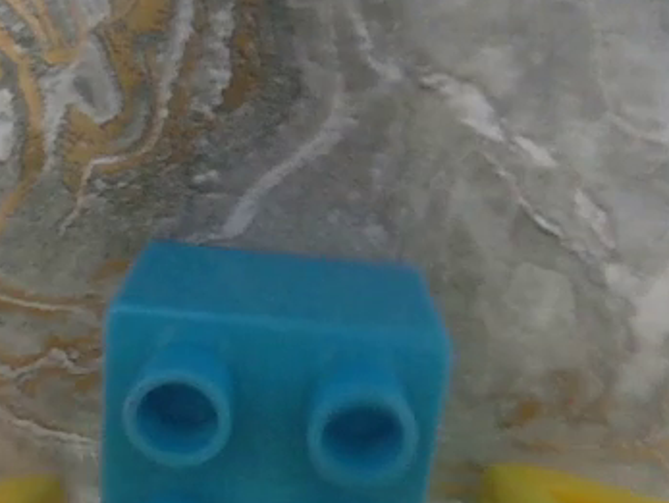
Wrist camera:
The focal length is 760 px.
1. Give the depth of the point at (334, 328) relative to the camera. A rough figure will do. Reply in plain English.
The depth of the point at (334, 328) is 7 cm.
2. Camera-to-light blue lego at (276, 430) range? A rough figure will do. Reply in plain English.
From the lens, the light blue lego at (276, 430) is about 7 cm away.
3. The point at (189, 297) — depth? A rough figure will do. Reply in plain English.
The point at (189, 297) appears at a camera distance of 7 cm.
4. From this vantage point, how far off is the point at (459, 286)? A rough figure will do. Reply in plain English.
The distance from the camera to the point at (459, 286) comes out to 9 cm.
